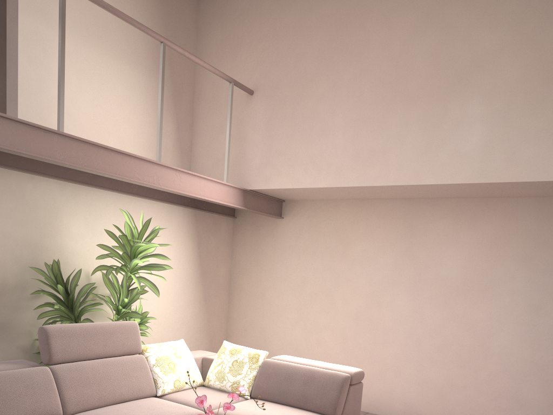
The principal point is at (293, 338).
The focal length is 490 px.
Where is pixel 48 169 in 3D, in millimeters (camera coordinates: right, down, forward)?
(-1987, -1366, 3974)

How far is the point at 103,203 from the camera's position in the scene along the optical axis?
447 cm

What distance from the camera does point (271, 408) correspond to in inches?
145

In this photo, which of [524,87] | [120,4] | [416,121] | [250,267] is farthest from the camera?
[250,267]

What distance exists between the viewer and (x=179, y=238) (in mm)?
5310

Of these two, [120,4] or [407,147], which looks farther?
[120,4]

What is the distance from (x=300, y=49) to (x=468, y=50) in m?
1.59

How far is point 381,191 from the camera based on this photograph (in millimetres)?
4556

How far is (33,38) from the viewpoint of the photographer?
3.85 metres

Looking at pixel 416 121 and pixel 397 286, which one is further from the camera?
pixel 397 286

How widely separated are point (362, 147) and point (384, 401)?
8.26 ft

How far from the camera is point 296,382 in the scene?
3.82 metres

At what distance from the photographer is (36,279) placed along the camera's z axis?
4.03 meters

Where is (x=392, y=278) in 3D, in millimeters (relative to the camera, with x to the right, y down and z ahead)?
(1022, -618, 5012)

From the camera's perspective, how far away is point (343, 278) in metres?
5.31

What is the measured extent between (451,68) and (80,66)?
3.11 metres

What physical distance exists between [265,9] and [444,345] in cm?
372

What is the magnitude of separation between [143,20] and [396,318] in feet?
12.4

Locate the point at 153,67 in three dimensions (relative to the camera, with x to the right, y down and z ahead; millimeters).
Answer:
(-1384, -2679, 4840)

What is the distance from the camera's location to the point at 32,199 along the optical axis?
12.8 feet

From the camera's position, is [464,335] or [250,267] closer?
[464,335]

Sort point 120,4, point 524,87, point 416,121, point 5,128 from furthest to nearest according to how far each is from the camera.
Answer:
point 120,4
point 416,121
point 524,87
point 5,128

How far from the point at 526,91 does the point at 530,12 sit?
0.56m
